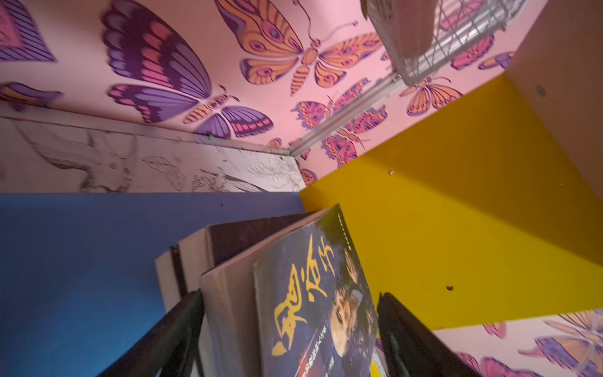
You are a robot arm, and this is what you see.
Point <205, 240>: less than 20 cm from camera? Yes.
Let me know the depth of point <535, 335>. Use cm. 48 cm, roughly.
Please tell me the depth of point <517, 92> as seen from the camera. Use cm. About 20 cm.
Is the distance from the camera to point <294, 129> smaller than the distance from the camera to point <338, 222>? No.
Estimate, in the real 3D scene, the distance from point <338, 222> to point <294, 129>. Use cm. Roughly 44 cm in a straight line.
Find the depth of point <329, 309>. Use cm. The camera is 16 cm from point <329, 309>.
Say the depth of point <136, 116>. Use cm. Depth: 34 cm.
What's the distance between point <517, 92> and point <136, 116>? Use cm. Approximately 48 cm.
